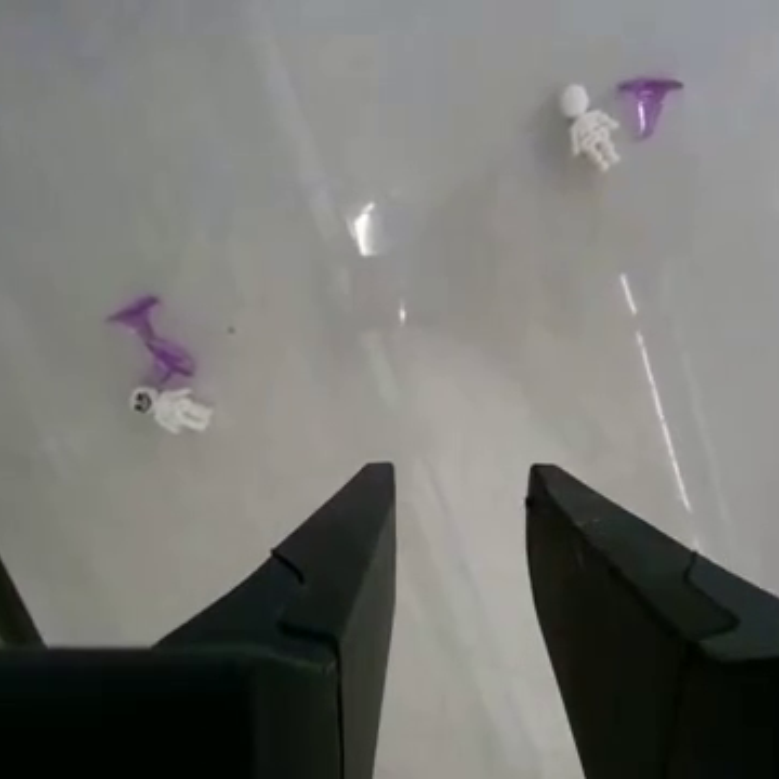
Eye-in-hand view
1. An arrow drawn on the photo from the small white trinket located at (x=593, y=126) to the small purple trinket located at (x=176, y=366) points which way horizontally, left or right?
left
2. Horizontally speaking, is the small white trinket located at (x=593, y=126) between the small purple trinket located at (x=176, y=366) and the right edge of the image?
yes
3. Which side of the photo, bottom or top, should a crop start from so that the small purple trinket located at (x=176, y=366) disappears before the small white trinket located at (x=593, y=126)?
bottom
